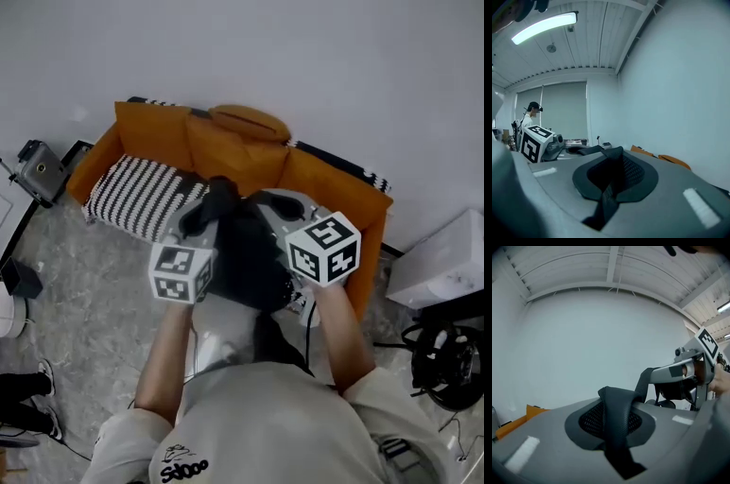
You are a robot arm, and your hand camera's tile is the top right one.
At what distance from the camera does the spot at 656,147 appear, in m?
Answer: The distance from the camera to the spot at 656,147 is 0.82m.
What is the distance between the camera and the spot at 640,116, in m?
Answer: The depth at the spot at 640,116 is 1.21m.
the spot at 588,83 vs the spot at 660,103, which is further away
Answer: In terms of distance to the camera, between the spot at 588,83 and the spot at 660,103 the larger belongs to the spot at 588,83.
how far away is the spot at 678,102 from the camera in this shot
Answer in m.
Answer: The spot at 678,102 lies at roughly 0.51m from the camera.
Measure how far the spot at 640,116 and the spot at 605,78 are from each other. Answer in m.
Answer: The 3D distance between the spot at 640,116 and the spot at 605,78 comes to 1.80m.
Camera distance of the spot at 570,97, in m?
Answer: The camera sees the spot at 570,97 at a depth of 2.21m.
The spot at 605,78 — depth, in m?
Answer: The spot at 605,78 sits 2.19m from the camera.
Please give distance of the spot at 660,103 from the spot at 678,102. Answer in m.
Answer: The distance from the spot at 660,103 to the spot at 678,102 is 0.25m.
